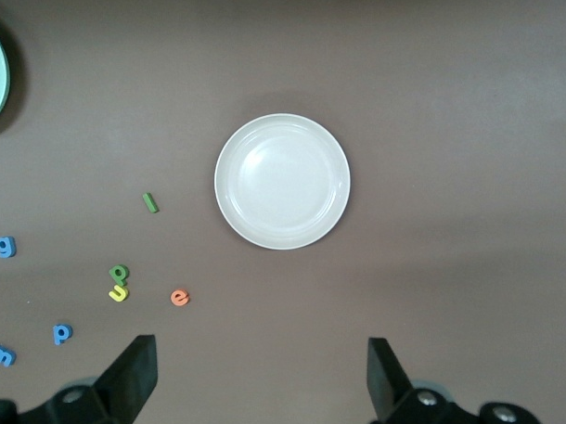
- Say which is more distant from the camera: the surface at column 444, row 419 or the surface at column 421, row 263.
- the surface at column 421, row 263
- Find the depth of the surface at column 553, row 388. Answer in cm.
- 57.0 cm
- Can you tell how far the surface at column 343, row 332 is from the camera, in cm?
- 57.5 cm
